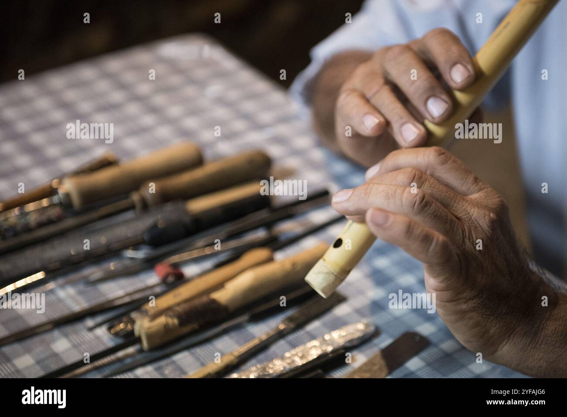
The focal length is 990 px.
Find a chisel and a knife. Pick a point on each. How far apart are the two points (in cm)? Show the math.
Chisel: at (219, 306), depth ≈ 54.1 cm
Knife: at (269, 337), depth ≈ 53.7 cm
Difference in the image plane ≈ 3.2 cm
Depth difference = 54.1 - 53.7 = 0.4 cm
Total distance = √(difference in the image plane² + depth difference²) = √(3.2² + 0.4²) = 3.2 cm
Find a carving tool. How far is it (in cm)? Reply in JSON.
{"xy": [170, 284], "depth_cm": 57.0}
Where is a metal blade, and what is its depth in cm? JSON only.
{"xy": [93, 358], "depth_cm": 52.4}
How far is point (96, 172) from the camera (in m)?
0.644
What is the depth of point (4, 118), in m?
0.740
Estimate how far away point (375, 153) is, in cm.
60.0
